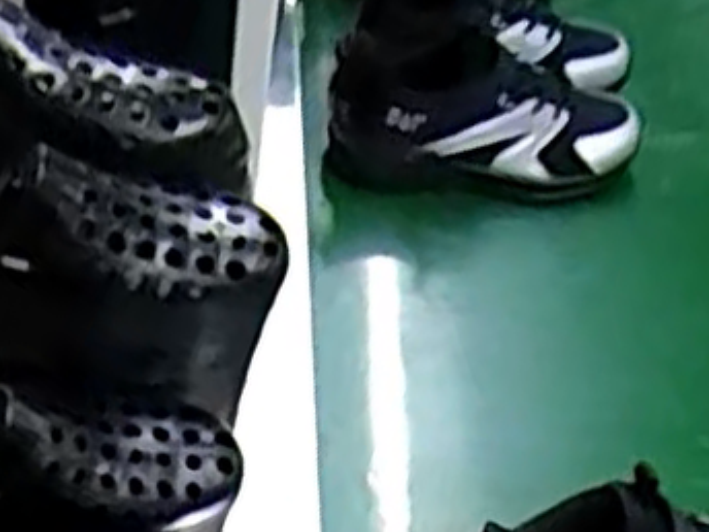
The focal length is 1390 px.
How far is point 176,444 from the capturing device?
0.637m

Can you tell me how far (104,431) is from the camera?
2.043 feet

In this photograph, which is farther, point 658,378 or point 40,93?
point 658,378

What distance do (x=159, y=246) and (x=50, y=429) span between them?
99 mm

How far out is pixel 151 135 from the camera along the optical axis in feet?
2.267

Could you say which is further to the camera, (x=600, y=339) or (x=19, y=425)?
(x=600, y=339)

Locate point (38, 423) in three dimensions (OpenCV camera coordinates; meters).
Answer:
(-0.138, 0.068, 0.596)

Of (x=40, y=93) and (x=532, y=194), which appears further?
(x=532, y=194)

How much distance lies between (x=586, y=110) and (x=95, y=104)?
432 millimetres

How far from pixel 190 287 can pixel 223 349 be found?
68 mm

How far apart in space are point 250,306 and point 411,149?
1.099 feet

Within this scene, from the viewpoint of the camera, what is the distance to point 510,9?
3.500ft

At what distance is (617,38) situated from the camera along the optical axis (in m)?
1.088

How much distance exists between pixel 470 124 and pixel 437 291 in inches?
5.34

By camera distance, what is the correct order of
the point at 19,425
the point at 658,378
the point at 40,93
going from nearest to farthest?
the point at 19,425
the point at 40,93
the point at 658,378

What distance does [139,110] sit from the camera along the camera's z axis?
70.0cm

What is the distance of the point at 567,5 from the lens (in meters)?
1.099

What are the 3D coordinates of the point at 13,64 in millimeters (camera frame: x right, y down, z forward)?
(-166, -98, 676)

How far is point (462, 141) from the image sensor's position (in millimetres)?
965

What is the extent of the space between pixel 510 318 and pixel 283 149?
0.207 meters

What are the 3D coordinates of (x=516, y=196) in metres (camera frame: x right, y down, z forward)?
(0.114, -0.049, 1.001)

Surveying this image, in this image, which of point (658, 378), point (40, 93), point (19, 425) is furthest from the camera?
point (658, 378)

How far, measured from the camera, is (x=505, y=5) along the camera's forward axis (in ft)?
3.491
